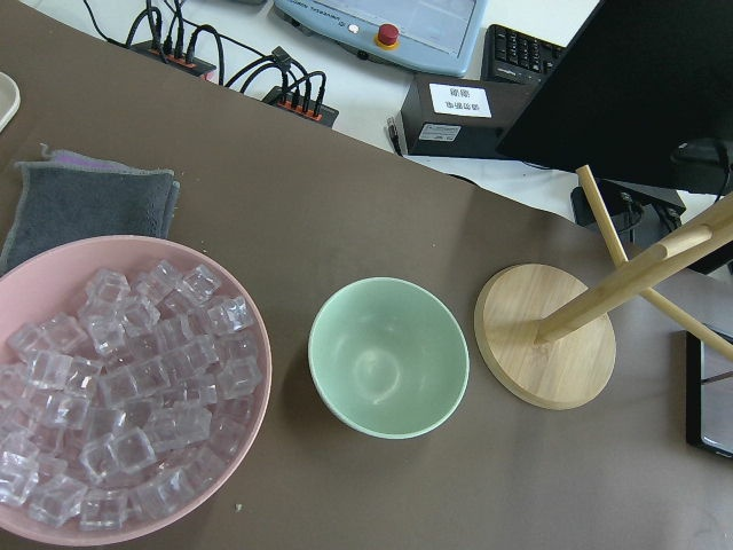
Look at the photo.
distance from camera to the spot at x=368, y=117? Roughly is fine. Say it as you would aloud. seven hundred thirty-five millimetres
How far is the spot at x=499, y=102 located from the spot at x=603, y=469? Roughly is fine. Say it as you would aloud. four hundred seventy-one millimetres
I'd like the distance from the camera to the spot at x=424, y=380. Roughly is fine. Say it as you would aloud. four hundred fifty-nine millimetres
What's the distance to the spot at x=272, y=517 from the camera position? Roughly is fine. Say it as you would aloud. four hundred ten millimetres
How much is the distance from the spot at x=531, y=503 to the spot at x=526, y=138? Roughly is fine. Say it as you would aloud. three hundred sixty-one millimetres
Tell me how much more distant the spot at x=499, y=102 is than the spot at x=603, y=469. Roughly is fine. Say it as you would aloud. two hundred twenty-six millimetres
